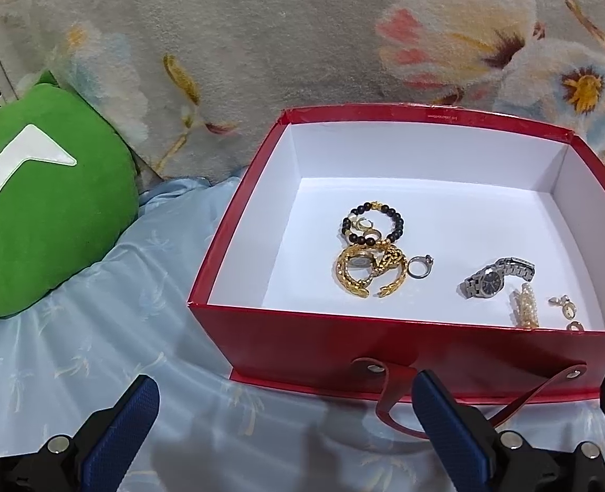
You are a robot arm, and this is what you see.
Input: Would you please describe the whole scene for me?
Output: An open red box with a white interior sits on a pale blue sheet and holds several pieces of jewellery, including a silver watch, a dark beaded bracelet and some gold-coloured items. A green cushion with a white shape on it lies to the left, and a floral fabric hangs or rests behind. The dark jaws of a gripper are visible at the bottom of the view.
Input: Any idea how far the spot at (367, 376) is from the pale blue sheet at (83, 360)? I need it in m. A rough figure will do.
Output: My estimate is 0.25m.
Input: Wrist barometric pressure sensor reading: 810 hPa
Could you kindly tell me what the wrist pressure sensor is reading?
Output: It reads 810 hPa.
Input: Report the depth value at the red box at (434, 355). I need it in m. A rough figure will do.
Output: That's 0.15m.
Input: Camera distance of the pale blue sheet at (83, 360)? I need it in m. A rough figure will do.
Output: Its depth is about 0.23m.
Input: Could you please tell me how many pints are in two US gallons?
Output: There are 16 US pints in two US gallons.
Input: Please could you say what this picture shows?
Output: The picture shows a gripper in front of an open red box containing jewellery and a watch, on a pale blue sheet beside a green cushion.
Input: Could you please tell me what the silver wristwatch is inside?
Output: The silver wristwatch is inside the open red box with a white interior.
